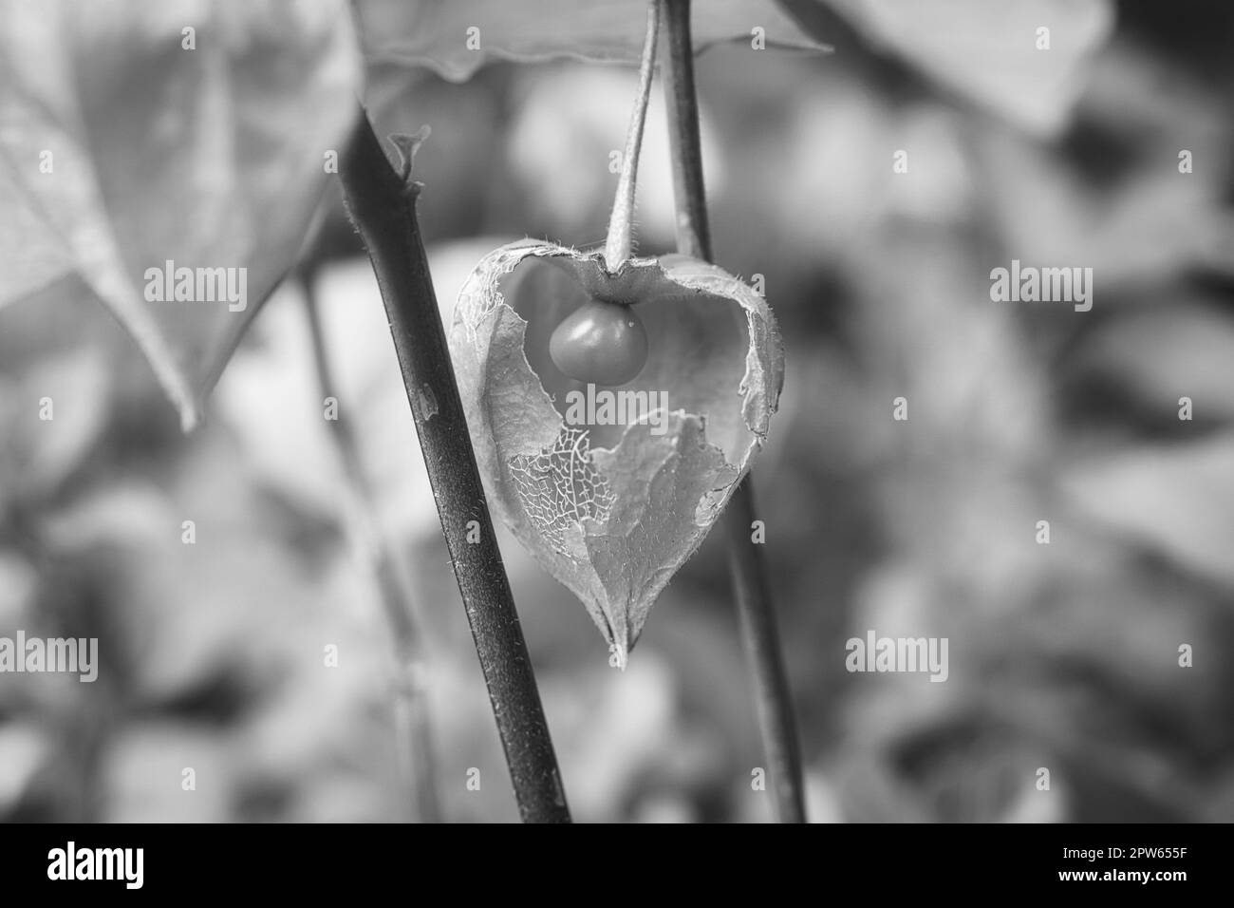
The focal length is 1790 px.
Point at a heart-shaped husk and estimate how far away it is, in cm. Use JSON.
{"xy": [597, 463], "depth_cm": 24.4}
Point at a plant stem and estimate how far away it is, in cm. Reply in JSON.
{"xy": [453, 463], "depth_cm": 21.7}
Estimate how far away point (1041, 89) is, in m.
0.320
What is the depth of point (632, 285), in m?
0.253
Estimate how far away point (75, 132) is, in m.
0.180
